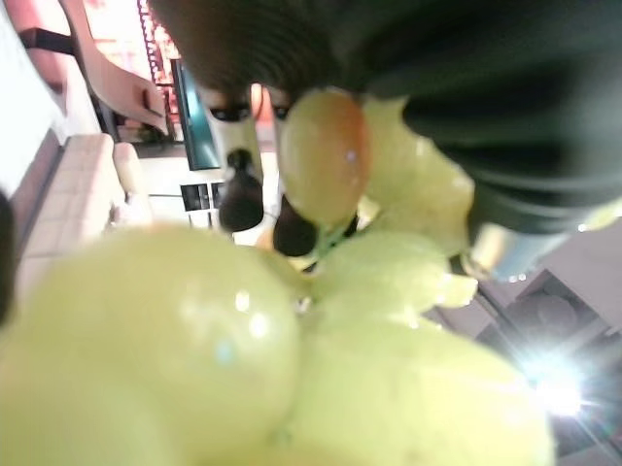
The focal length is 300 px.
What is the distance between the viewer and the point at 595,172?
4.0cm

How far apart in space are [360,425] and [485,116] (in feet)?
0.225

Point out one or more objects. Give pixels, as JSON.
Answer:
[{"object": "grapes", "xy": [194, 341]}]

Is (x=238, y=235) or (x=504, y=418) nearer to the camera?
(x=504, y=418)

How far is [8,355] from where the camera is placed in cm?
10.8

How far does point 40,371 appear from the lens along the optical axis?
95 mm

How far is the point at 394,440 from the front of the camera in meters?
0.078

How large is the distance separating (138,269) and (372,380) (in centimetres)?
8.3

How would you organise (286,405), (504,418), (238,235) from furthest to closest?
(238,235) > (504,418) > (286,405)

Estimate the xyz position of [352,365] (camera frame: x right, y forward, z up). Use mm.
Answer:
(7, 64, -24)

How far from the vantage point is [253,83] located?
68 millimetres

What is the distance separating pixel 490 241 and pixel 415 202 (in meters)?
0.020

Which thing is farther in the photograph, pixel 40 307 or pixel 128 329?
pixel 40 307

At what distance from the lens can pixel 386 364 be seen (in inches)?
2.61

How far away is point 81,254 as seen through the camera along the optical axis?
0.349 ft

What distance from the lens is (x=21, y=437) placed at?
0.095m

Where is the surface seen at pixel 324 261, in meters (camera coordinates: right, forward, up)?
(0.002, 0.079, -0.003)

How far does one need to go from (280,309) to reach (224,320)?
0.045ft
